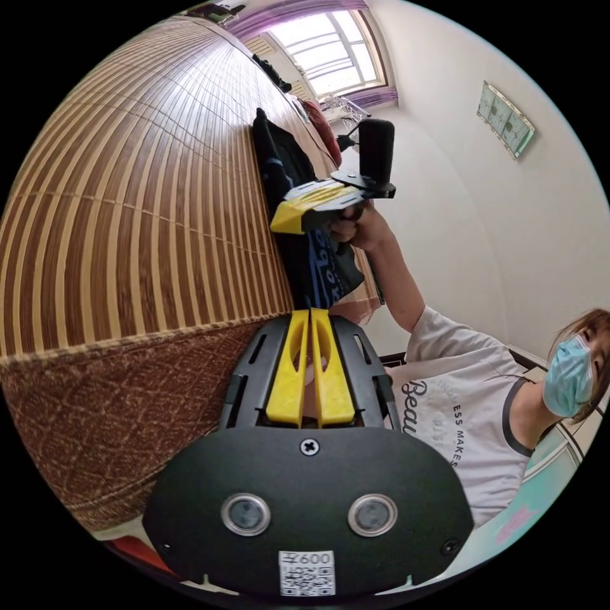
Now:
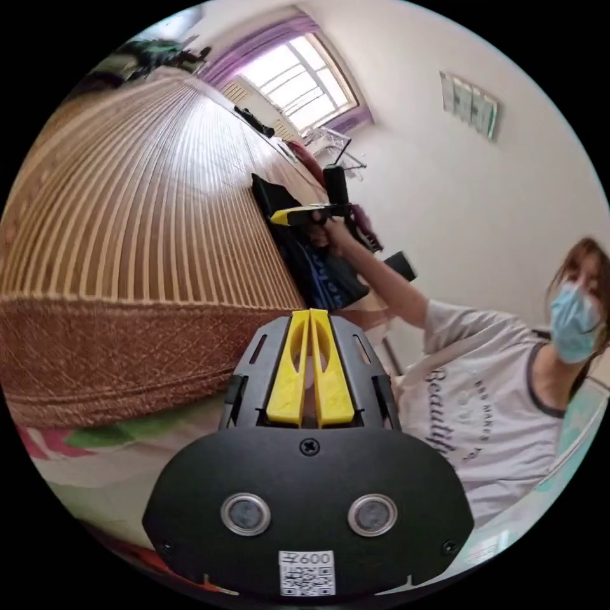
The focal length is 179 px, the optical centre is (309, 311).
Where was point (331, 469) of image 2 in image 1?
on the gripper
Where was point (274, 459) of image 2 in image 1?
on the gripper
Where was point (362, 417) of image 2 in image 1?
on the gripper
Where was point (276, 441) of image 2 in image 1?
on the gripper
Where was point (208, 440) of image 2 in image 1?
on the gripper
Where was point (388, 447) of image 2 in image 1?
on the gripper
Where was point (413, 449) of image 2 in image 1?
on the gripper
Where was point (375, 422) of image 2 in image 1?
on the gripper
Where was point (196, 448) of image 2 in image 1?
on the gripper
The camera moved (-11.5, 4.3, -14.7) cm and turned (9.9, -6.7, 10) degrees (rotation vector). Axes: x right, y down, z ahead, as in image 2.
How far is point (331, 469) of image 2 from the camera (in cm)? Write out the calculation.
Same point in image 1: it moves with the camera, so can't triangulate
Estimated depth ≈ 4.0 cm
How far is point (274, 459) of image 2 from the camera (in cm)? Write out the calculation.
Same point in image 1: it moves with the camera, so can't triangulate
Estimated depth ≈ 4.3 cm
